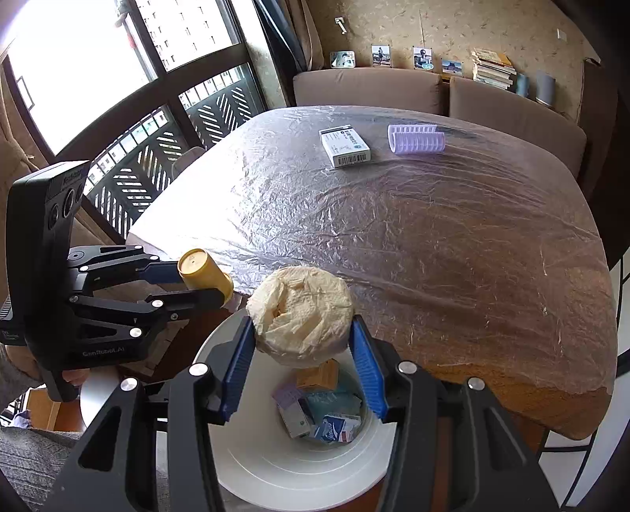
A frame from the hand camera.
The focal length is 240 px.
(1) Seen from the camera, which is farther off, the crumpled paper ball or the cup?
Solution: cup
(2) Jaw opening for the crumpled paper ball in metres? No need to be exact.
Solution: 0.05
